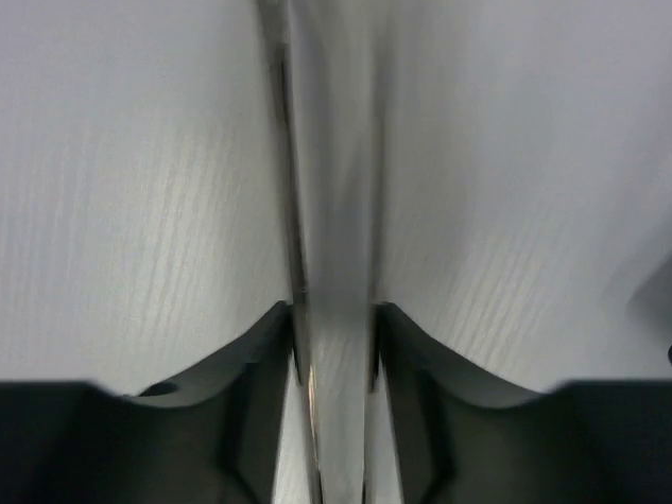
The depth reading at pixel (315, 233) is 0.14m.
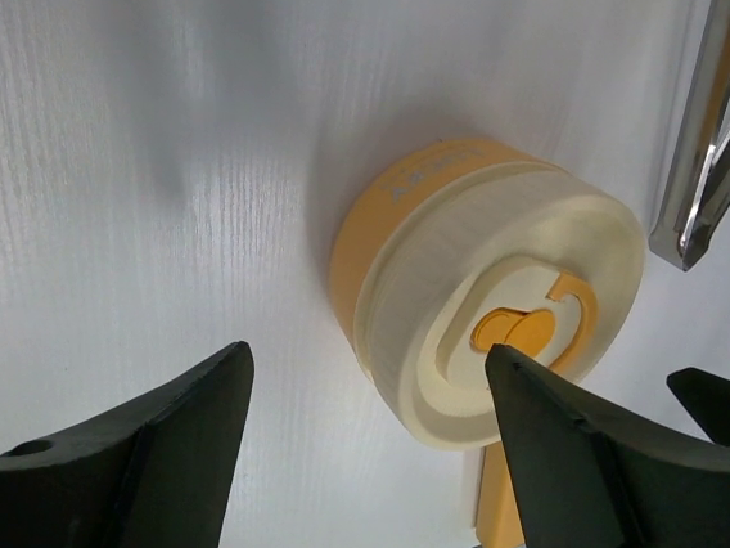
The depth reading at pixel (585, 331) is 0.20m.
